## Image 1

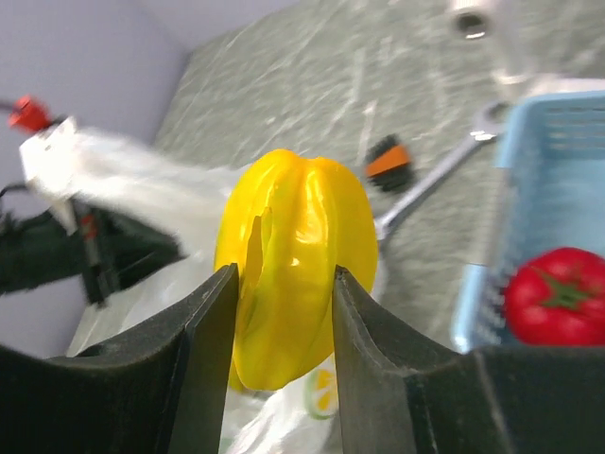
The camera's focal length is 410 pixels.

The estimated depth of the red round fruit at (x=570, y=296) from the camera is 26.5 centimetres.
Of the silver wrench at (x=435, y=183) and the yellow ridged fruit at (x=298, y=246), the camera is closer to the yellow ridged fruit.
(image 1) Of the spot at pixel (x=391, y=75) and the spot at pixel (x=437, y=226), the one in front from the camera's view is the spot at pixel (x=437, y=226).
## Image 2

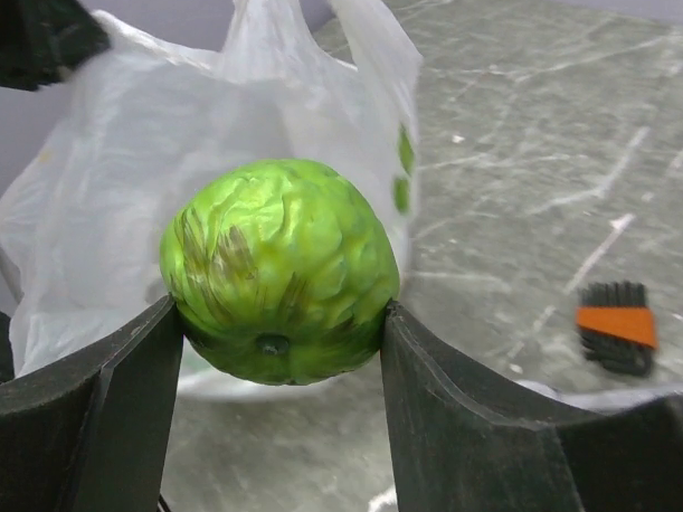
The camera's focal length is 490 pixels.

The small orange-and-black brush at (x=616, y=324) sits 36.4 centimetres from the camera.
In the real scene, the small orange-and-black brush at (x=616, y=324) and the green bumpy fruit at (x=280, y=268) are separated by 32.6 centimetres, point to point.
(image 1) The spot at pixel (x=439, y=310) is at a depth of 37.7 centimetres.
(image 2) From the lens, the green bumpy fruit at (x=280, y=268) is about 12.0 centimetres away.
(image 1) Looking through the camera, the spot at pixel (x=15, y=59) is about 67.6 centimetres away.
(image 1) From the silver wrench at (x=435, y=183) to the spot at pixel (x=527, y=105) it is 12.8 centimetres.
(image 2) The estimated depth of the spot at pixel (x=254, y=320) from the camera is 12.4 centimetres.
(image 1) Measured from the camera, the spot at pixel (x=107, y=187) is 24.9 centimetres away.
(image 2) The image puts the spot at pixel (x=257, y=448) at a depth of 37.1 centimetres.
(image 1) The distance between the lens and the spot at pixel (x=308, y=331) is 15.1 centimetres.
